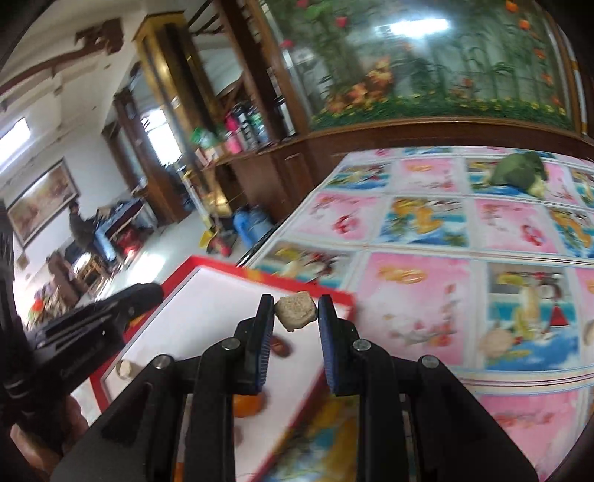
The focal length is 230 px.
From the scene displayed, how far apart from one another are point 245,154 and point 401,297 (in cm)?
151.8

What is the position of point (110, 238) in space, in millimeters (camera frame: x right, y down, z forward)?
(-2638, -96, 2502)

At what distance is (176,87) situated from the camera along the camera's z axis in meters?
1.44

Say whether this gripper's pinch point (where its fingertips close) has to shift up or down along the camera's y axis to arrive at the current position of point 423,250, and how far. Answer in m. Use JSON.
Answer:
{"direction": "up", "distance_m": 0.030}

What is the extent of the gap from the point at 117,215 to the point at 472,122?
4012 mm

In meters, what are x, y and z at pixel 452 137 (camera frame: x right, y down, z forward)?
(0.785, -0.533, 0.838)

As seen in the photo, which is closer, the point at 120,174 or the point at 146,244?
the point at 146,244

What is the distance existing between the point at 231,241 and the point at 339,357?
2.08 meters

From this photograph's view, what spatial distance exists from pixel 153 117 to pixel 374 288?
14.054ft

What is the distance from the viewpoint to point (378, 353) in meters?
0.07

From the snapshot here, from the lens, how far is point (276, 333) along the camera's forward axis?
21.5cm

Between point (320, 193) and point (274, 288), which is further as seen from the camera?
point (320, 193)

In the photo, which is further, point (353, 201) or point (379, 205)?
point (353, 201)

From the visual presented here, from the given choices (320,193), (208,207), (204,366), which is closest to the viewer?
(204,366)

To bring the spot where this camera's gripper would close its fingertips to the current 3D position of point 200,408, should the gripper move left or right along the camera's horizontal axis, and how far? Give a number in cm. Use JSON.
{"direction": "left", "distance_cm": 2.7}

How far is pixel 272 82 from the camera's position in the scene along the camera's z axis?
131.0 centimetres

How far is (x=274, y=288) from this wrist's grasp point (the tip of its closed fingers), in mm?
129

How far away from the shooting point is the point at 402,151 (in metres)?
0.47

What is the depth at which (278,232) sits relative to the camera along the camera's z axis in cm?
36.6

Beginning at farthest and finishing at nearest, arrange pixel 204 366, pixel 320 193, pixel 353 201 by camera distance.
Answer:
pixel 320 193 > pixel 353 201 > pixel 204 366

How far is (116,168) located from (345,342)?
5.29 metres

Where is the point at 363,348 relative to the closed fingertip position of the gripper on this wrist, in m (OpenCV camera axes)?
(0.024, 0.002, -0.053)

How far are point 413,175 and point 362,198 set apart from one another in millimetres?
125

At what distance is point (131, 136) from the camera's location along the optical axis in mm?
2520

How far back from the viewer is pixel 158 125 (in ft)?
9.81

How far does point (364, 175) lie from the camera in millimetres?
459

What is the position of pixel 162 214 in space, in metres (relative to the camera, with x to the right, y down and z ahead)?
(-2.213, -0.506, 3.381)
